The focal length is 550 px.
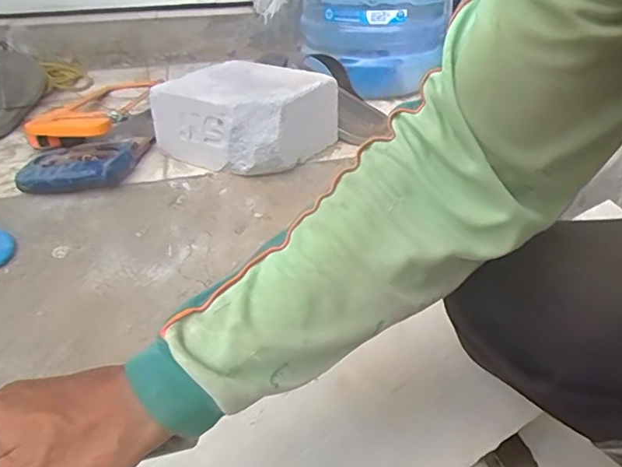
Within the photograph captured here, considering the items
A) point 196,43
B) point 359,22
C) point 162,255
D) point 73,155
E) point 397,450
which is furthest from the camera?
point 196,43

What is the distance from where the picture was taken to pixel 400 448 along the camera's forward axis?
49.4cm

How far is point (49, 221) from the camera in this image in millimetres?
674

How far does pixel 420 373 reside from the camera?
1.782 ft

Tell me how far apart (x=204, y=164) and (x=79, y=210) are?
166mm

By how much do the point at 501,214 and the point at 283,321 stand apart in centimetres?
14.6

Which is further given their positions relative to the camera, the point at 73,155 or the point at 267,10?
the point at 267,10

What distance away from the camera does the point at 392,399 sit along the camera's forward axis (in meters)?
0.525

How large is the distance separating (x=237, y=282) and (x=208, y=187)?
0.403 meters

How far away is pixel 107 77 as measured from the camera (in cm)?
113.3

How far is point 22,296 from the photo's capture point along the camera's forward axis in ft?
1.955

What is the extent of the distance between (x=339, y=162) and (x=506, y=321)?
1.310 ft

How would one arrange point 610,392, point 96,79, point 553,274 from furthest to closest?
point 96,79 → point 553,274 → point 610,392

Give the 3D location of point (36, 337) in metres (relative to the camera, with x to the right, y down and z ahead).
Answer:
(-0.279, 0.106, 0.560)

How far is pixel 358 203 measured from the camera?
13.06 inches

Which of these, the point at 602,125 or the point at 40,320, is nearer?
the point at 602,125

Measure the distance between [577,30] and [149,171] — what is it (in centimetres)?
58.9

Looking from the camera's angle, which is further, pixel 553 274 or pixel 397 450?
pixel 397 450

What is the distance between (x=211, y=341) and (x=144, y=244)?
37.6 centimetres

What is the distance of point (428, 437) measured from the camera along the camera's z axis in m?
0.500

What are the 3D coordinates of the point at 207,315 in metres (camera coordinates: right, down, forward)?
(-0.060, 0.047, 0.318)

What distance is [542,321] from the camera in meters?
0.400

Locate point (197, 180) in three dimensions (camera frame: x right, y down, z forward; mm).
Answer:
(-149, -69, 722)
